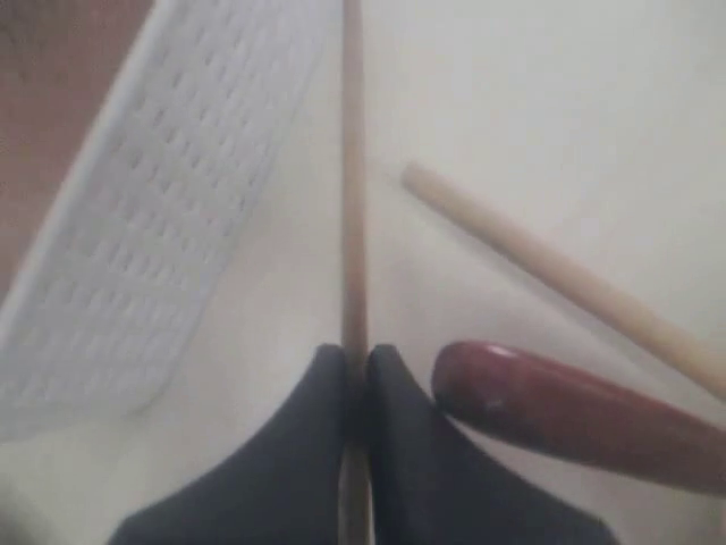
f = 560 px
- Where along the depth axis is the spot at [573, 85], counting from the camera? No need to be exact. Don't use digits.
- Nineteen centimetres.
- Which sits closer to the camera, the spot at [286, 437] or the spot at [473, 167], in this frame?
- The spot at [286, 437].
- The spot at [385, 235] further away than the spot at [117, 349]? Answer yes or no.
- Yes.
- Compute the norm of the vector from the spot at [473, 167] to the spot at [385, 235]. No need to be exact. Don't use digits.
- Four centimetres.
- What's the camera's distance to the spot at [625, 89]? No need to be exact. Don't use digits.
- Nineteen centimetres.
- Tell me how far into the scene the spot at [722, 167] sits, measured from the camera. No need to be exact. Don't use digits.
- Eighteen centimetres.
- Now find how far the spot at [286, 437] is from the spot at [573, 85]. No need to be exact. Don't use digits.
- Sixteen centimetres.
